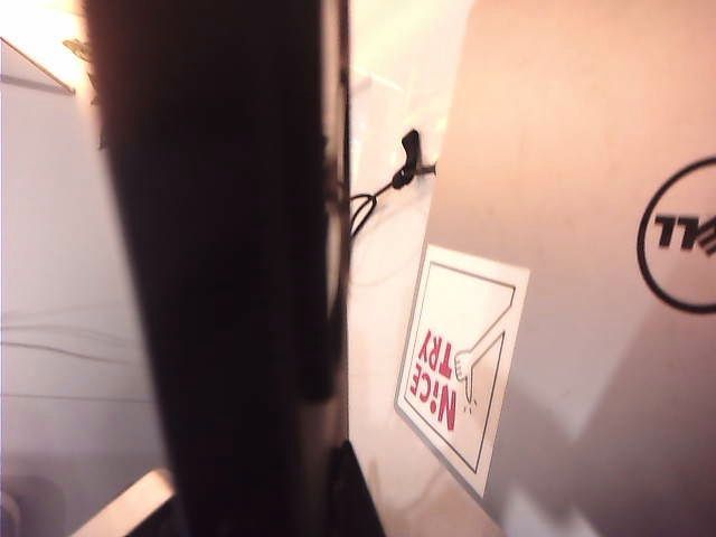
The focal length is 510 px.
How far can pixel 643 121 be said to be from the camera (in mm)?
150

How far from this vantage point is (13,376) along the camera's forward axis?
973 millimetres

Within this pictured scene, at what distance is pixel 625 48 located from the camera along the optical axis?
16.1 centimetres

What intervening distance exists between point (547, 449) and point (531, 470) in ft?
0.037

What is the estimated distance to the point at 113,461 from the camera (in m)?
1.038

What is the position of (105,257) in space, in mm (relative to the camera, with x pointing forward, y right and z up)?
(1015, -514, 18)

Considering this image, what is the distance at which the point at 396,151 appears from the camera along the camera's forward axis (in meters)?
0.404

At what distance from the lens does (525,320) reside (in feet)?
0.619

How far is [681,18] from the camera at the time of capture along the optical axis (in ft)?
0.465

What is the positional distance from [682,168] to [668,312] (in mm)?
38

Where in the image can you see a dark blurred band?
(225,257)

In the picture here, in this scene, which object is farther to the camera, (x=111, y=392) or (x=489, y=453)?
(x=111, y=392)

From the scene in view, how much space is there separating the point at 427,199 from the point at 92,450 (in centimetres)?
99.6

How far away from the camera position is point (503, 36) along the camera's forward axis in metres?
0.230

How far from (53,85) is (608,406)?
112.0 centimetres

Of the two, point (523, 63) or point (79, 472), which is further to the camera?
point (79, 472)

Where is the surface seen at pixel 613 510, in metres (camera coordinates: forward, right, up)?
(0.141, 0.069, -0.067)

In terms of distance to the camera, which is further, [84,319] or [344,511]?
[84,319]
